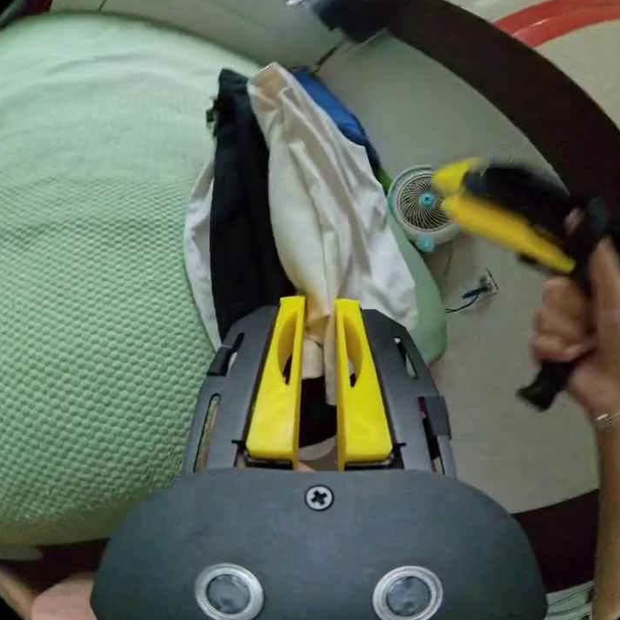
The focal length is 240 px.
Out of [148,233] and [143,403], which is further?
[148,233]

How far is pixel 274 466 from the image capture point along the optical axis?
6.2 cm

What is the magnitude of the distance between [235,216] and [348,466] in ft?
0.514

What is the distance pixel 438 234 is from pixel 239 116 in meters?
0.676

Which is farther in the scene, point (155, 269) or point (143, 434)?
point (155, 269)

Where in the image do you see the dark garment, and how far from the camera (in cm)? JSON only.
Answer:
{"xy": [238, 212], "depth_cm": 15.6}

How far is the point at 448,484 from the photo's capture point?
0.148 feet

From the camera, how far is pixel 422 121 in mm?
748

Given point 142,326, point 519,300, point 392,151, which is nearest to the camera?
point 142,326

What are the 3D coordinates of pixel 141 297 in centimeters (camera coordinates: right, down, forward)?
(-12.2, -0.9, 15.3)

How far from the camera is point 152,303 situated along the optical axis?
15.7 centimetres

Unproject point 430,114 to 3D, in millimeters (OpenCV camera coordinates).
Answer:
(473, -793, 722)

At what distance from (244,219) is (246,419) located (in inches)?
5.14

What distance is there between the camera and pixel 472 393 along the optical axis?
0.765m

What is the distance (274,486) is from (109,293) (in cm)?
16.7

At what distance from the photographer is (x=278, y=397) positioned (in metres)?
0.076

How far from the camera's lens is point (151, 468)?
0.115 meters

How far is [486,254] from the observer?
2.260ft

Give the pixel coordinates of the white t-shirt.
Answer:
(320, 177)
